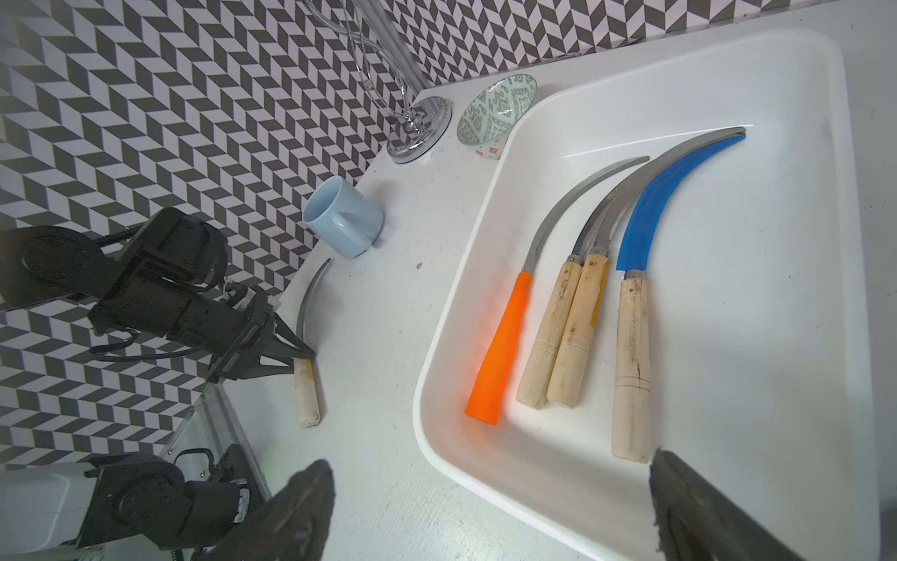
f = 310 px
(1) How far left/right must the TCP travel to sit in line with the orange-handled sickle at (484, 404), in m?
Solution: 0.012 m right
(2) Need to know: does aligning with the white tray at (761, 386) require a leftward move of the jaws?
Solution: no
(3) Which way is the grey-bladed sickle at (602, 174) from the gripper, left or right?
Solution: right
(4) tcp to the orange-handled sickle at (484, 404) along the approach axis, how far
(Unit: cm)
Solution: 14.1 cm
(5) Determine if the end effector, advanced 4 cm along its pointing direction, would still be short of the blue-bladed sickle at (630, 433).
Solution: yes
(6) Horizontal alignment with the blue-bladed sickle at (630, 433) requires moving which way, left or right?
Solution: right
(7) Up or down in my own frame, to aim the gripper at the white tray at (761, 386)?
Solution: down
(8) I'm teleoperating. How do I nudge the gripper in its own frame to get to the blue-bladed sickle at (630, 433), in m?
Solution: 0.105 m right; 0.082 m down; 0.084 m forward
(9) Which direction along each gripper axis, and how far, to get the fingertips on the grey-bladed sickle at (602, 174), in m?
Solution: 0.143 m right; 0.042 m up; 0.297 m forward
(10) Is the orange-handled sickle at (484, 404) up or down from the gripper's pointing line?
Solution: down
